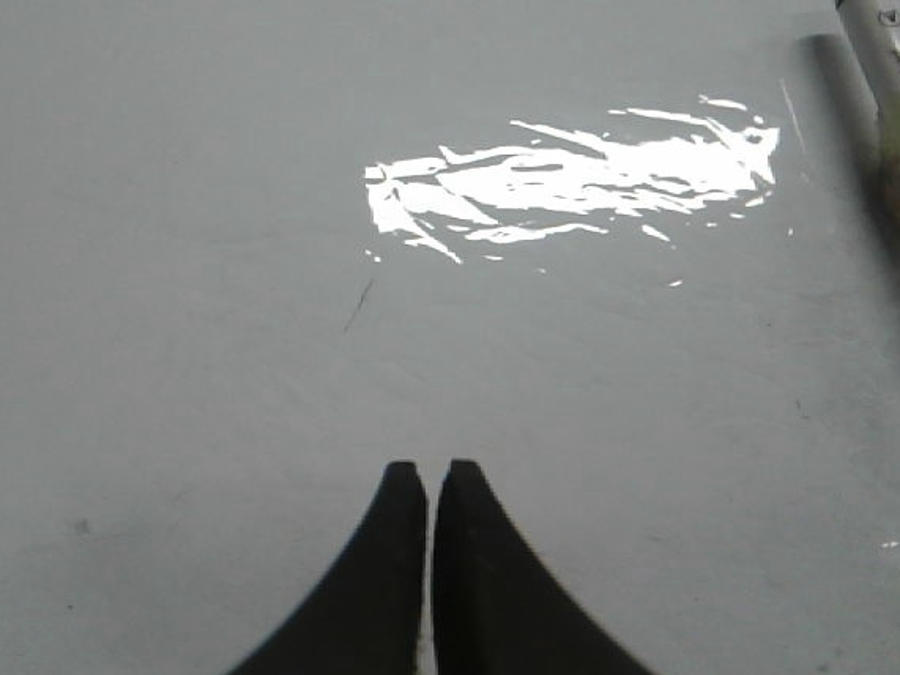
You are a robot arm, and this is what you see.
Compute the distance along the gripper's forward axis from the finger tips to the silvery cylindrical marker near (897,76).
Approx. 12.5 centimetres.
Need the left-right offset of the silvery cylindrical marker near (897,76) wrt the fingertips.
13.1 centimetres right.
